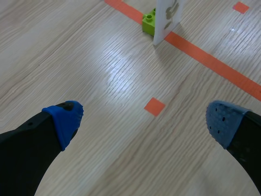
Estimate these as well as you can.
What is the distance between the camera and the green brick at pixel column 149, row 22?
Roughly 22.5 cm.
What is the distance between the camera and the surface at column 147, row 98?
Roughly 20.8 cm.
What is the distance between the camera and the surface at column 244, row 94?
Roughly 20.2 cm.
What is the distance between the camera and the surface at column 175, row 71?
Roughly 21.8 cm.
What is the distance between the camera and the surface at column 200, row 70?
Roughly 21.6 cm.
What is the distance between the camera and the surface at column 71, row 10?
Roughly 26.5 cm.
